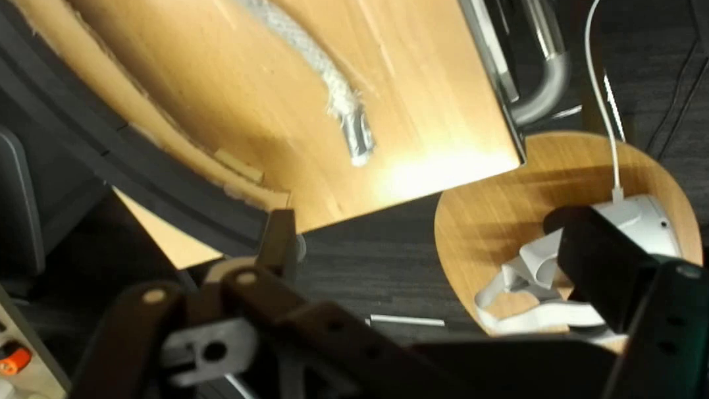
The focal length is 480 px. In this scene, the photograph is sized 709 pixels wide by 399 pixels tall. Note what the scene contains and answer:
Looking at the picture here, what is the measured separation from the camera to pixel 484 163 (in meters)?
0.45

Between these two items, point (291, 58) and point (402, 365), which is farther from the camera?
point (291, 58)

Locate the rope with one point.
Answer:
[293,33]

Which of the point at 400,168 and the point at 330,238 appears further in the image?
the point at 330,238

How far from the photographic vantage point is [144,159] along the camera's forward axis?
0.46 m

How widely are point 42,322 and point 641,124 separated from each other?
7.638 feet

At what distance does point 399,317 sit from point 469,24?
1454mm

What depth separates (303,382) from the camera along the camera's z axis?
0.10 metres

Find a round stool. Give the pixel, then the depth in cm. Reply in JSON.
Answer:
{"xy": [487, 212], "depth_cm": 60.4}

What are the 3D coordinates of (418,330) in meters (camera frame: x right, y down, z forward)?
(0.231, 0.474, 1.744)

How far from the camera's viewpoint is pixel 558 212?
0.56 meters

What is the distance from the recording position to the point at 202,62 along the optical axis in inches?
18.68

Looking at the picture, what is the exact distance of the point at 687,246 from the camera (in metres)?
0.55

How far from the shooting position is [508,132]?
0.44 meters

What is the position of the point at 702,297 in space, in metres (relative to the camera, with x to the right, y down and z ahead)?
(0.076, 0.021, 0.106)

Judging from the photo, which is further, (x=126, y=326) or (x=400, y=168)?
(x=400, y=168)

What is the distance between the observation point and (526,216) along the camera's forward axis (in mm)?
593

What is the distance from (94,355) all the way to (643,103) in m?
1.44

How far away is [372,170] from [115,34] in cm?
29.2
